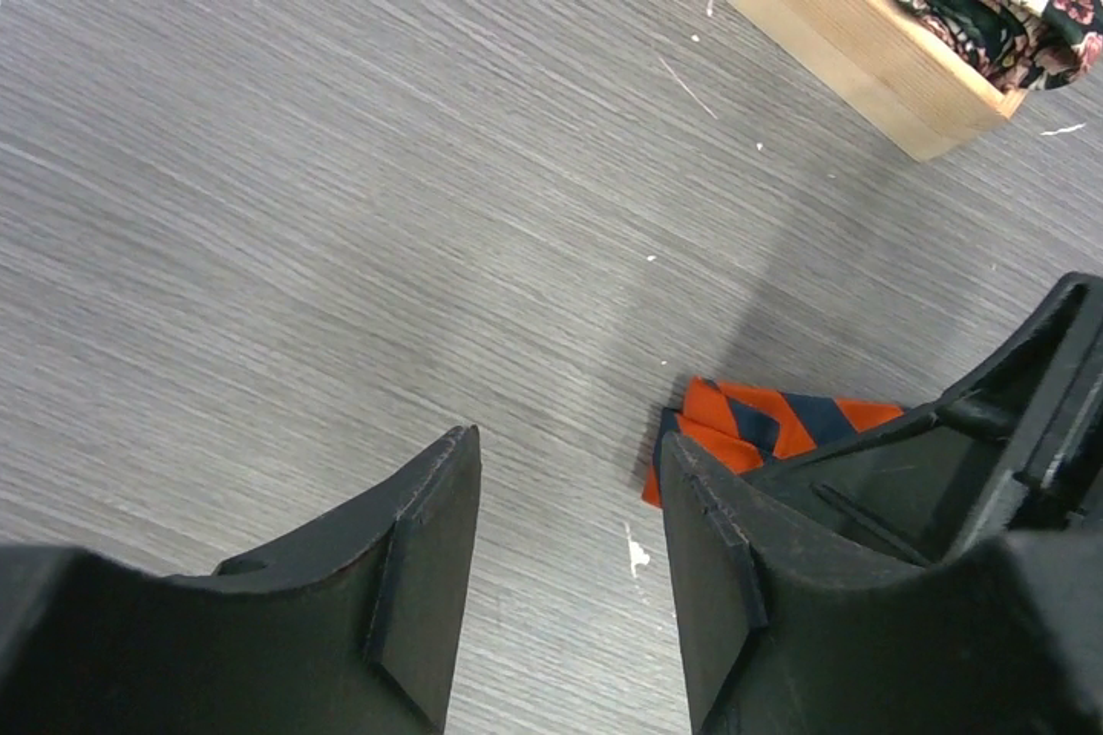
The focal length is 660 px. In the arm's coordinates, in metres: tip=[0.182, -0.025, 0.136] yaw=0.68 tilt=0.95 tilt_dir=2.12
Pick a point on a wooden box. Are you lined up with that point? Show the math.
Wooden box: pixel (892, 69)
Going straight down, the gripper lands at: (518, 435)
Gap right in the image: about 0.150 m
Gap up in the image: about 0.150 m
Image right, in the arm's axes = (cos(yaw), sin(yaw)) = (cos(0.68), sin(0.68)) = (0.778, 0.629)
Image up, in the arm's axes = (-sin(yaw), cos(yaw)) = (-0.629, 0.778)
Move = gap right * image right + gap up * image up = 0.150 * (0.778, 0.629) + 0.150 * (-0.629, 0.778) = (0.022, 0.211) m
Goal = tip + move = (0.182, -0.025) + (0.022, 0.211) = (0.204, 0.186) m
Distance to move = sqrt(0.022^2 + 0.211^2) = 0.212 m
Lined up (within 0.02 m)? 0.212 >= 0.02, so no
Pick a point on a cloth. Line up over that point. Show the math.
Cloth: pixel (1031, 42)
Going straight down, the gripper lands at: (518, 435)
Gap right in the image: about 0.186 m
Gap up in the image: about 0.147 m
Image right, in the arm's axes = (cos(yaw), sin(yaw)) = (cos(0.68), sin(0.68)) = (0.778, 0.629)
Image up, in the arm's axes = (-sin(yaw), cos(yaw)) = (-0.629, 0.778)
Move = gap right * image right + gap up * image up = 0.186 * (0.778, 0.629) + 0.147 * (-0.629, 0.778) = (0.052, 0.231) m
Goal = tip + move = (0.182, -0.025) + (0.052, 0.231) = (0.234, 0.206) m
Distance to move = sqrt(0.052^2 + 0.231^2) = 0.237 m
Lined up before moving (within 0.02 m)? 0.237 >= 0.02, so no
